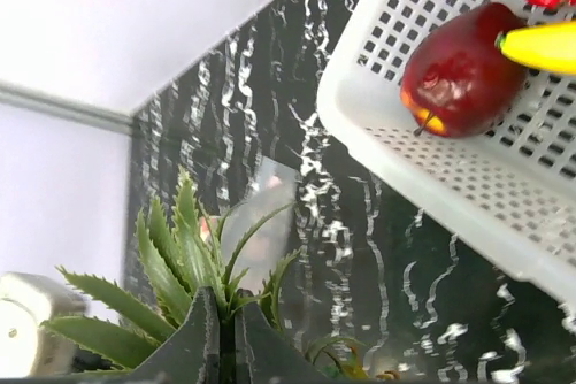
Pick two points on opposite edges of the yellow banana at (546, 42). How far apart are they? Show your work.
Real size ≈ 2.4 cm
Edges: (546, 24), (546, 70)
Apparent size = 70 - 24 = 46 px
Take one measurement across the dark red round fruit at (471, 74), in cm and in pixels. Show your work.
Real size ≈ 7.2 cm
Edges: (433, 31), (504, 110)
Apparent size = √((504 - 433)² + (110 - 31)²) = 106 px
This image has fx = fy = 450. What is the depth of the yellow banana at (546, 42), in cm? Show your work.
Depth = focal length × real size / apparent size = 450 × 2.4 / 46 = 23.5 cm
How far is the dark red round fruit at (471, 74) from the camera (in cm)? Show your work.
Depth = focal length × real size / apparent size = 450 × 7.2 / 106 = 30.6 cm
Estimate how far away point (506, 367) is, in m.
0.312
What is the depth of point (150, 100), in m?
0.855
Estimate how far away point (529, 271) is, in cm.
21.4
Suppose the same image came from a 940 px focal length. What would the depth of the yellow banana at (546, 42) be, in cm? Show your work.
Depth = focal length × real size / apparent size = 940 × 2.4 / 46 = 49.0 cm
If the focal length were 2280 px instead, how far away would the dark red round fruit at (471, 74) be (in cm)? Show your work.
Depth = focal length × real size / apparent size = 2280 × 7.2 / 106 = 154.9 cm
